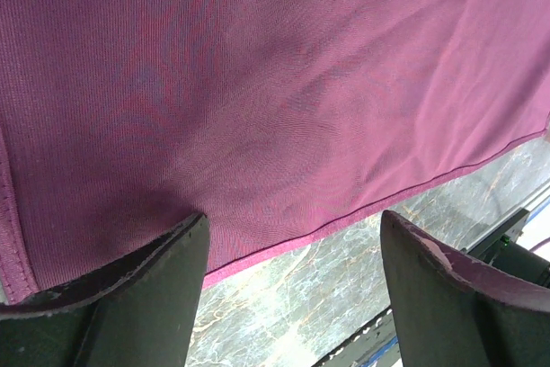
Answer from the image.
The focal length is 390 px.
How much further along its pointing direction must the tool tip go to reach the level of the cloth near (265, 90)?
3.5 centimeters.
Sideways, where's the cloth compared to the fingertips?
0.9 centimeters to the left.
